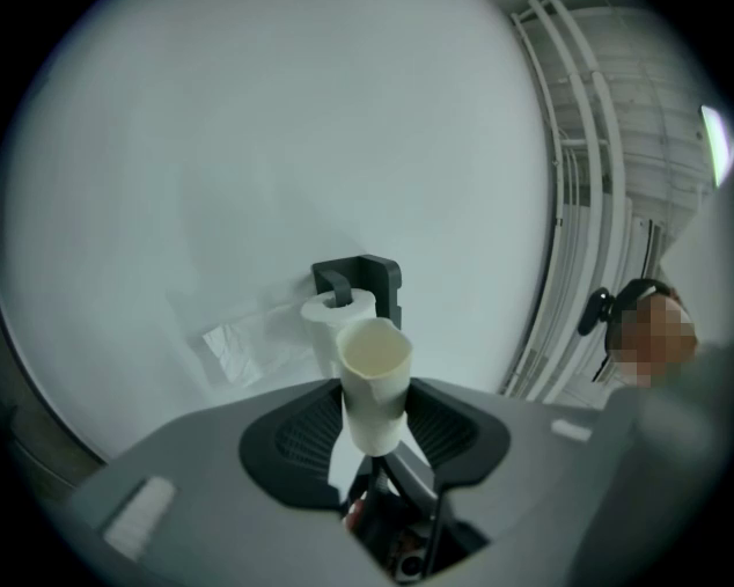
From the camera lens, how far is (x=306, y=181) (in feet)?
0.697

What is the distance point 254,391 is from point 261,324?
0.476 ft

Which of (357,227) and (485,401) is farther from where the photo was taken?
(357,227)

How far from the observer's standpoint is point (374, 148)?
0.227 m

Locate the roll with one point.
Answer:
(334, 314)

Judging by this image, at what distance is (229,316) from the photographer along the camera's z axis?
8.64 inches

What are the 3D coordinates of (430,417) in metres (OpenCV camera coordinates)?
(0.030, 0.059, 0.070)

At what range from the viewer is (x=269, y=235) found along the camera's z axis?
0.216m

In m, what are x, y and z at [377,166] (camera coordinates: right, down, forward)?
(0.017, -0.201, 0.239)

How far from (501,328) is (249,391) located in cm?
78.3

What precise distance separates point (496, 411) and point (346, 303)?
17.8 centimetres

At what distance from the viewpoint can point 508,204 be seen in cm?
37.2

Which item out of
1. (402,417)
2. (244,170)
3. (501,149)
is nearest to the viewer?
(402,417)

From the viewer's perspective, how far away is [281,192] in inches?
8.08

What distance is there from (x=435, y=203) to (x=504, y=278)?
1.196ft

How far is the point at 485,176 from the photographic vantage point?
0.315 metres

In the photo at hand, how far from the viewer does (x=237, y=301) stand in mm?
220

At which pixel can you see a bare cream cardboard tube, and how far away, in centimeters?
(373, 384), 7.4 centimeters

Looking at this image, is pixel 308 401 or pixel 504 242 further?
pixel 504 242
